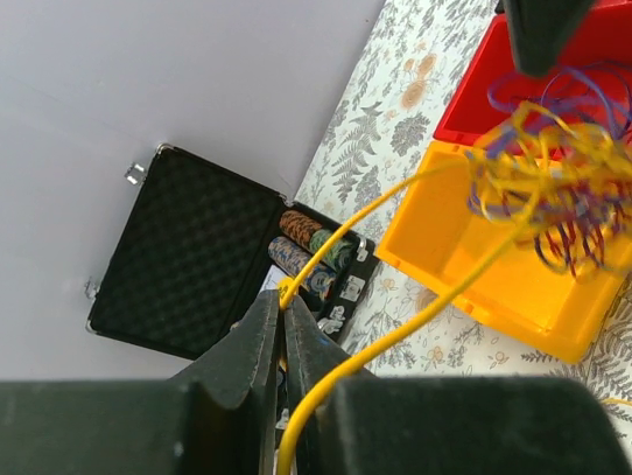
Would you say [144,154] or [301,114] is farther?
[301,114]

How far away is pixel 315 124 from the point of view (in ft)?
2.483

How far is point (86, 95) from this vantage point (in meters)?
0.590

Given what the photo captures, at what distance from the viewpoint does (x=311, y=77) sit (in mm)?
732

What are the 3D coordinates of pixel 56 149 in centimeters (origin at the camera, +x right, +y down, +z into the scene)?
(-34.8, -11.7, 59.0)

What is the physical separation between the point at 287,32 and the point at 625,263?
559 millimetres

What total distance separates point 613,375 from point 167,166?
1.796 feet

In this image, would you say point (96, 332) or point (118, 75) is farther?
point (96, 332)

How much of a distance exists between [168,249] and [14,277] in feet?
0.707

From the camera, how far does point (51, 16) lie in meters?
0.548

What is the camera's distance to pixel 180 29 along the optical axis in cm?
62.1

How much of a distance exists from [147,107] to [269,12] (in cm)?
22.9

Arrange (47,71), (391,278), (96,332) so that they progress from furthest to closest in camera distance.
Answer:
(96,332) > (47,71) > (391,278)

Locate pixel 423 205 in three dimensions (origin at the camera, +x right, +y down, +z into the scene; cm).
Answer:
(10.0, -2.9, 43.4)

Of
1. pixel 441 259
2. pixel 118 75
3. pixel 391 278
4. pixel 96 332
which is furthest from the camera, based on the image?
pixel 96 332

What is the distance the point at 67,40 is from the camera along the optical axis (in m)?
0.562

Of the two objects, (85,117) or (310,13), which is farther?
(310,13)

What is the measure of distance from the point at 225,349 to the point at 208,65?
63.6cm

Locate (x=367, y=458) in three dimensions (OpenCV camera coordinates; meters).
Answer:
(0.004, 0.017, 0.036)

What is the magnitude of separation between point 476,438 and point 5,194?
2.277ft

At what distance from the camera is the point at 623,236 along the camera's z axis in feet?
1.022

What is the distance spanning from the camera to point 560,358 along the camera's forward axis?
319 mm

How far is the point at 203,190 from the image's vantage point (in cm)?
65.9
